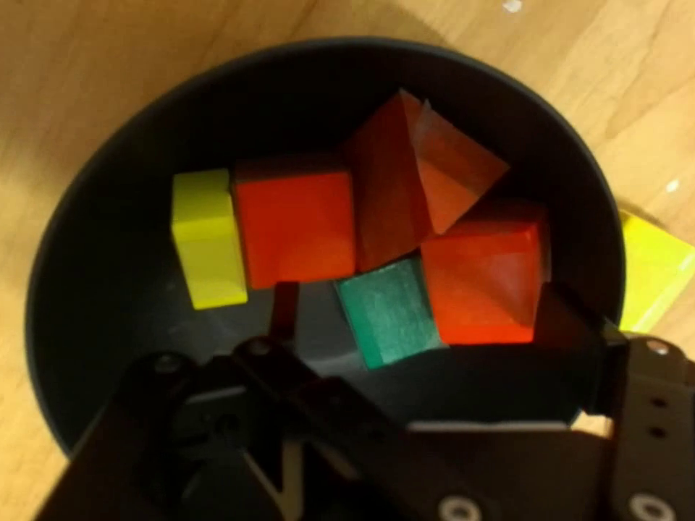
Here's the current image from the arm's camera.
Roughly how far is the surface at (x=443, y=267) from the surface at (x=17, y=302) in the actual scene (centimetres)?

15.7 cm

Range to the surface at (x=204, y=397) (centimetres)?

10.9 cm

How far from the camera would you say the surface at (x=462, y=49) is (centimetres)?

18.9 cm

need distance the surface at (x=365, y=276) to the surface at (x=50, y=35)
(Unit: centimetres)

12.5 cm

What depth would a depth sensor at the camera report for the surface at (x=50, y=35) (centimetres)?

16.2 cm

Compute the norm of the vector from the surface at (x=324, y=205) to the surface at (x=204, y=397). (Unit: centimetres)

7.6 cm

